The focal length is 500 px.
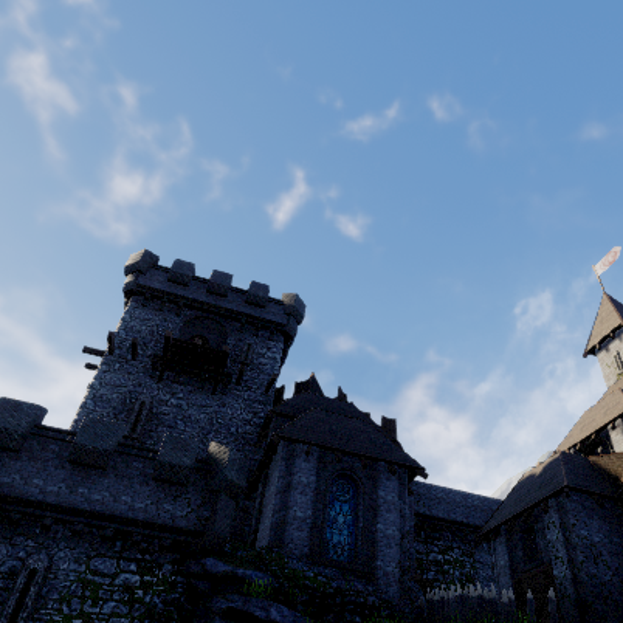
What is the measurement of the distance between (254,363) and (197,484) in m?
12.5

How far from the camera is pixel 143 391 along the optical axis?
2741cm

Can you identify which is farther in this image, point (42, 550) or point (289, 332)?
point (289, 332)

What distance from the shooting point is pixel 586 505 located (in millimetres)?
19897

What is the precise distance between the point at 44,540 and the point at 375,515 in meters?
12.4

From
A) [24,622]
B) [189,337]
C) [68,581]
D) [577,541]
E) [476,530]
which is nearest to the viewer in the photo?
[24,622]

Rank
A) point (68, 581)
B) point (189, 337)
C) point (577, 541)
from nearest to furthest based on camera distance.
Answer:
point (68, 581) → point (577, 541) → point (189, 337)

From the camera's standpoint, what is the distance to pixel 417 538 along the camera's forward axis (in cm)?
3308

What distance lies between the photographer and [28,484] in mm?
17188

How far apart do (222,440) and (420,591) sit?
13101 mm

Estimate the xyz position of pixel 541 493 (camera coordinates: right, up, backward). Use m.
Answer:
(10.50, -8.35, -21.34)

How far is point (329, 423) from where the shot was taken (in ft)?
77.3

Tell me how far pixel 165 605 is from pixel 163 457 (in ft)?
16.7

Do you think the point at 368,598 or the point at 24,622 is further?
the point at 368,598

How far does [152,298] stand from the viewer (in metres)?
31.9

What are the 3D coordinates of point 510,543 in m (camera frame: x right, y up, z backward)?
(9.68, -11.29, -22.54)

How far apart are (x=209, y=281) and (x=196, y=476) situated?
16378 mm

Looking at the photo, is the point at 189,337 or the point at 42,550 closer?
the point at 42,550

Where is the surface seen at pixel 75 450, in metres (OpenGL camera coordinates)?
(-8.57, -5.14, -17.99)

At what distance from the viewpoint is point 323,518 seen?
63.6 ft

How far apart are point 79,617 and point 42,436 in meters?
6.52

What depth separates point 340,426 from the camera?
23610 millimetres

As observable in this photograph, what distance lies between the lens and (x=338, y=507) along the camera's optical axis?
20.3 meters
